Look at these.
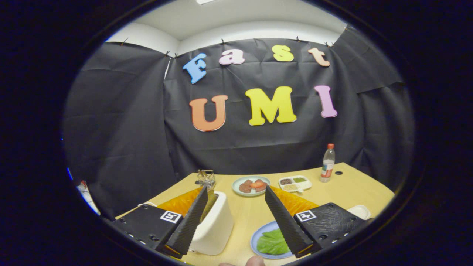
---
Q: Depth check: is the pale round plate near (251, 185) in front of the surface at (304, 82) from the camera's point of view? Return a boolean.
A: True
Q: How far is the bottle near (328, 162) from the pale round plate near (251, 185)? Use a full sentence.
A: As the crow flies, the bottle near (328, 162) to the pale round plate near (251, 185) is 42.3 cm.
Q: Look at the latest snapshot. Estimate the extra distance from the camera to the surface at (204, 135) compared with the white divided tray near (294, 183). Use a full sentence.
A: Relative to the white divided tray near (294, 183), the surface at (204, 135) is further back by 39.3 cm.
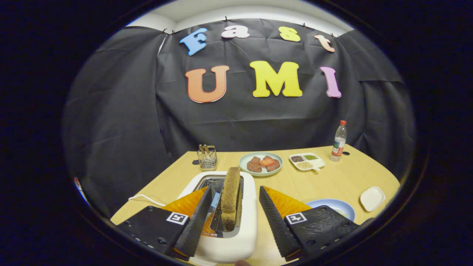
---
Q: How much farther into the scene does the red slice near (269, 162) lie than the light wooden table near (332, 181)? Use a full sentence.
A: Measured from the camera, the red slice near (269, 162) sits behind the light wooden table near (332, 181) by 20.7 cm.
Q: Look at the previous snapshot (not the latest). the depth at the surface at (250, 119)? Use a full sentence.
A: The camera sees the surface at (250, 119) at a depth of 88.8 cm.
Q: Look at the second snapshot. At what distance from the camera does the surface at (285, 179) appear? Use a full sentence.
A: From the look of it, the surface at (285, 179) is 40.9 cm from the camera.
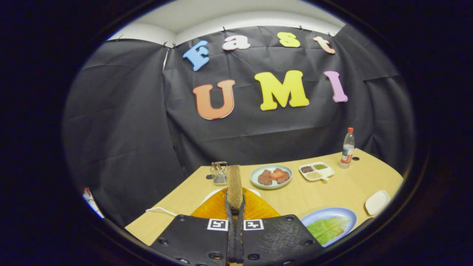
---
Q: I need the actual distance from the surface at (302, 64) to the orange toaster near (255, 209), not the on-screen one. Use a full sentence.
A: The distance separating the surface at (302, 64) and the orange toaster near (255, 209) is roughly 107.0 cm.
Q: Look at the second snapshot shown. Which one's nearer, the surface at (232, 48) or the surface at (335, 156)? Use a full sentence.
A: From the camera's viewpoint, the closer of the surface at (232, 48) and the surface at (335, 156) is the surface at (335, 156).
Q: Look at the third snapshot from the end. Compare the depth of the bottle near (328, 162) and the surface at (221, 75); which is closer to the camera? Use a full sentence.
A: When the bottle near (328, 162) and the surface at (221, 75) are compared by distance to the camera, the closer is the bottle near (328, 162).
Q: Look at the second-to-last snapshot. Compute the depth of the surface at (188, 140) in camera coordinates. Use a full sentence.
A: Relative to the camera, the surface at (188, 140) sits at a depth of 84.9 cm.
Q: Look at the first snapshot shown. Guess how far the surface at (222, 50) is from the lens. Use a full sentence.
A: The distance from the camera to the surface at (222, 50) comes out to 89.5 cm.
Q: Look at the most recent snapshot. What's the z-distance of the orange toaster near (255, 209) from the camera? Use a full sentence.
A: The depth of the orange toaster near (255, 209) is 8.3 cm.
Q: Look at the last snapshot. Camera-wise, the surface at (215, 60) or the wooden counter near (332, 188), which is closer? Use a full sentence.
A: Of the wooden counter near (332, 188) and the surface at (215, 60), the one nearer the lens is the wooden counter near (332, 188).
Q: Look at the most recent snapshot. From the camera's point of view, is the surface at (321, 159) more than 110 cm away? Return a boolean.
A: False
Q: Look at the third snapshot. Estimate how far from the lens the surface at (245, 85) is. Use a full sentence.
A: The depth of the surface at (245, 85) is 79.3 cm.
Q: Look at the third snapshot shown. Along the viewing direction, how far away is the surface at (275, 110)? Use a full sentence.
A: The surface at (275, 110) sits 78.9 cm from the camera.
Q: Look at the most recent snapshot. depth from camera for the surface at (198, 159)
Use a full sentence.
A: The depth at the surface at (198, 159) is 90.3 cm.
